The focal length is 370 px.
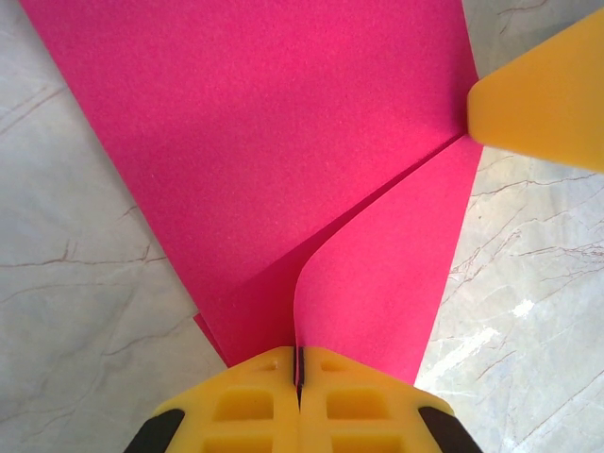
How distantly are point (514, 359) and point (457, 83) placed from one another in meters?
0.095

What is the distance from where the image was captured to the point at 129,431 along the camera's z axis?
0.082 metres

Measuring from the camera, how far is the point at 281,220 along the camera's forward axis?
0.286 ft

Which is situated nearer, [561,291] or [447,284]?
[447,284]

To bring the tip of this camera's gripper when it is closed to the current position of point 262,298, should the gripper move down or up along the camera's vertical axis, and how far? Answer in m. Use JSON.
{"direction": "up", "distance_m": 0.018}

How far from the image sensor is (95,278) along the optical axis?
0.075 m

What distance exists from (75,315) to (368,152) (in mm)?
75

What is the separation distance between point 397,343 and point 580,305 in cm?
8.6

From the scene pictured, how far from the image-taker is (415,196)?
0.100 meters

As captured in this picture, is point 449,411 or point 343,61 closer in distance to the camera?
point 449,411

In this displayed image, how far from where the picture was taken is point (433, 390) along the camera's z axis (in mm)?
115

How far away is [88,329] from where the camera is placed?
0.248 feet

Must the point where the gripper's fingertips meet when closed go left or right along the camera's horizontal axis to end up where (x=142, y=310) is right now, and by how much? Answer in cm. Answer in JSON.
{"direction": "left", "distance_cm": 3.4}

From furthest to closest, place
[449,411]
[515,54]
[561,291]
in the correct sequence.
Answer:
1. [561,291]
2. [515,54]
3. [449,411]

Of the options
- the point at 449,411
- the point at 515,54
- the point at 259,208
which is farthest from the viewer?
the point at 515,54

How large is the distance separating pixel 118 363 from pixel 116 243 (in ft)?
0.086

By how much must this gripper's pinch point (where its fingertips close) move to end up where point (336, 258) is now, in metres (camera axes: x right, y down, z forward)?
(0.009, -0.028, 0.001)

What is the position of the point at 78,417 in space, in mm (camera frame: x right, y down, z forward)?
(-46, 40, 77)

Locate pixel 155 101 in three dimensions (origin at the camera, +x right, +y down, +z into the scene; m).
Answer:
(-0.028, -0.025, 0.073)

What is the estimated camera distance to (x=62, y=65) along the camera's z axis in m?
0.068

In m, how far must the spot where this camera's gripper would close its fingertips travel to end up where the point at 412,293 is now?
0.038

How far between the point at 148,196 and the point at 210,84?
2.7cm

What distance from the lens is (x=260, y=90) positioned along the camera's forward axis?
0.266 feet

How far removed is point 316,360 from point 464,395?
0.230 ft

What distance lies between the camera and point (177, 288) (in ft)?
0.267

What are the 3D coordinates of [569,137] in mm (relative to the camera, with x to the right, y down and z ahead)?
(56, -19, 75)

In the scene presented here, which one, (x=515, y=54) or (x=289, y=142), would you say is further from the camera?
(x=515, y=54)
